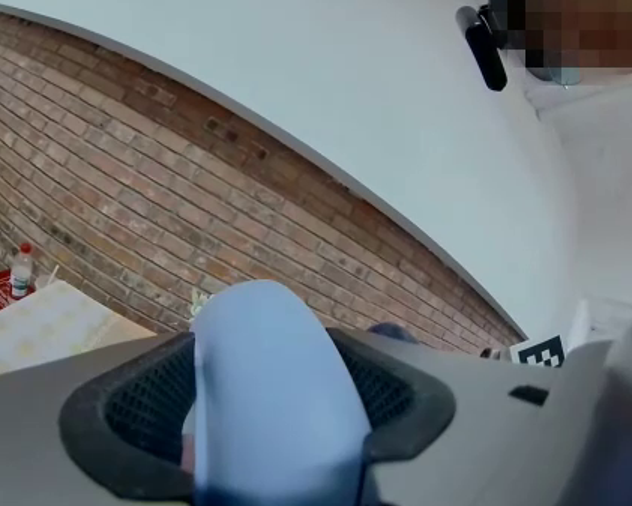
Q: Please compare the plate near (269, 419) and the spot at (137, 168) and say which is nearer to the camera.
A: the plate near (269, 419)
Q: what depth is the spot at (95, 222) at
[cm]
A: around 56.9 cm
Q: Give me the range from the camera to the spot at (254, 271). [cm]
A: around 83.8 cm
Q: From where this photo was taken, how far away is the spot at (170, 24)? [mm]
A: around 425 mm
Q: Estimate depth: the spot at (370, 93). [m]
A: around 0.737 m
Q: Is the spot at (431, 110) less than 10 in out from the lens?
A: nope
